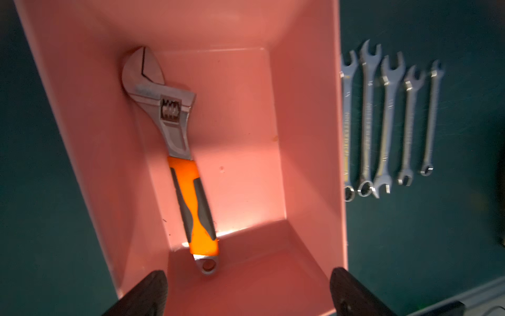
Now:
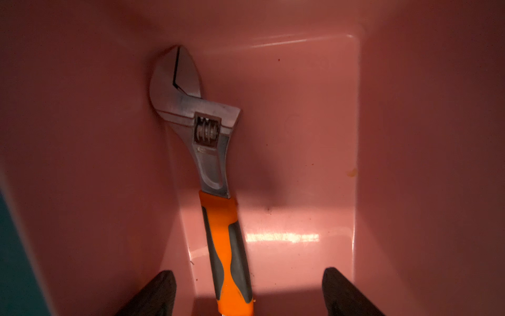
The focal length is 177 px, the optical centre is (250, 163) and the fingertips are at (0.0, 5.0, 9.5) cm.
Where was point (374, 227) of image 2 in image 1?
[301, 168]
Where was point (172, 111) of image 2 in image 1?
[142, 94]
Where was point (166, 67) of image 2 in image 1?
[134, 62]
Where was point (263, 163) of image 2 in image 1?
[214, 133]
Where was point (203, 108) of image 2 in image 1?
[167, 92]
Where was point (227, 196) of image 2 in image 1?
[190, 158]
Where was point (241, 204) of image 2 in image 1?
[200, 166]
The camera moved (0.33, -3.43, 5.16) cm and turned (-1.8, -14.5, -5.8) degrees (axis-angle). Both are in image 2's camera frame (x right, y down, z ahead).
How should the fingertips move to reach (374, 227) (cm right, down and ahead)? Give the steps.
Match in image 1: (301, 168)
Lens distortion: small
Corrected for the turn = (301, 168) rotated by (1.8, 14.5, 5.8) degrees = (354, 171)
Shift in y = 171 - 227 = -56 px
Pixels from centre = 171 - 163 = 8 px
Depth = (focal length * move down - pixels from centre * move ahead) / shift = (177 * (-3.43) - 8 * 5.16) / (-56) = (-607.11 - 41.28) / (-56) = -648.39 / (-56) = 11.6 cm
Right of the camera ~ 8.2 cm
Down from the camera ~ 3.9 cm
From the fingertips = (right, down, depth) - fingertips = (8.2, 3.9, 11.6) - (0.0, 5.0, 9.5) = (8.2, -1.1, 2.1) cm
Between the fingers? no
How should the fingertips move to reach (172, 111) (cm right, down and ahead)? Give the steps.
Match in image 1: (142, 94)
Lens distortion: small
Corrected for the turn = (142, 94) rotated by (1.8, 14.5, 5.8) degrees = (202, 88)
Shift in x = 202 - 172 = 30 px
Pixels from centre = 202 - 250 = -48 px
Depth = (focal length * move right - pixels from centre * move ahead) / shift = (177 * 0.33 - (-48) * 5.16) / 30 = (58.41 - (-247.68)) / 30 = 306.09 / 30 = 10.2 cm
Right of the camera ~ -4.5 cm
Down from the camera ~ -2.8 cm
From the fingertips = (right, down, depth) - fingertips = (-4.5, -2.8, 10.2) - (0.0, 5.0, 9.5) = (-4.5, -7.8, 0.7) cm
Between the fingers? no
